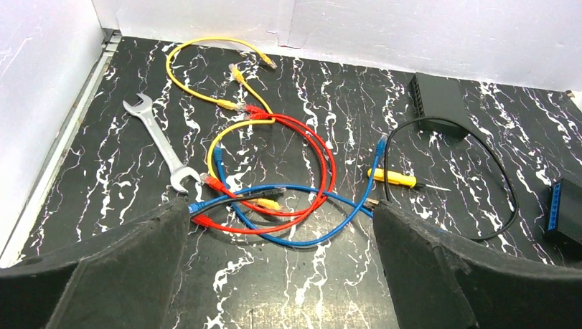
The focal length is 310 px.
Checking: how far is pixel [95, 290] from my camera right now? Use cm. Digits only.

7.6

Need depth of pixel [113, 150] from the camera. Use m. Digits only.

0.481

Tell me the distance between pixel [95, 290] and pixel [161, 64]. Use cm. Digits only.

62.1

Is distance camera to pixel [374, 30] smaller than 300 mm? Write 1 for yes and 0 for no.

0

